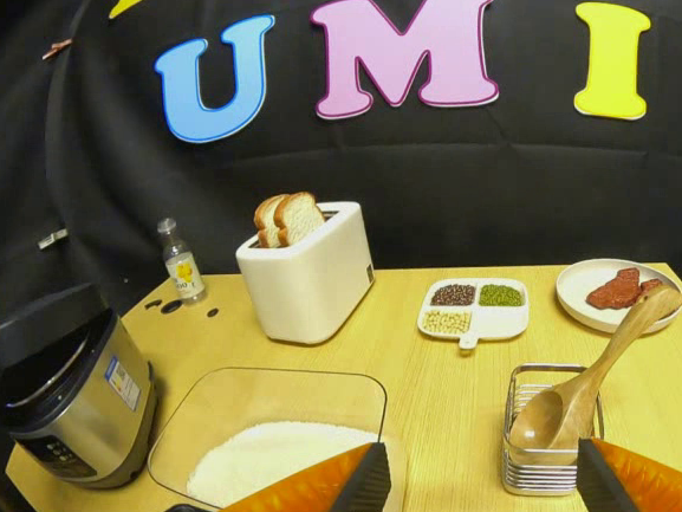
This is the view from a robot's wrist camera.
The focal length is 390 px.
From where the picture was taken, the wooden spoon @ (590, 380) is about 22.9 cm away.
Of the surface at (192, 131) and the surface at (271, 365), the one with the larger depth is the surface at (192, 131).
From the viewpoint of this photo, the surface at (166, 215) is 90.8 cm away.
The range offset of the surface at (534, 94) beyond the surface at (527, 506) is 37.0 cm.
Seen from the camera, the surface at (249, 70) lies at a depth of 71.0 cm.
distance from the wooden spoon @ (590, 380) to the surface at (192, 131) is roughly 89.9 cm
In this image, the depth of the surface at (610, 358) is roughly 22.3 cm.
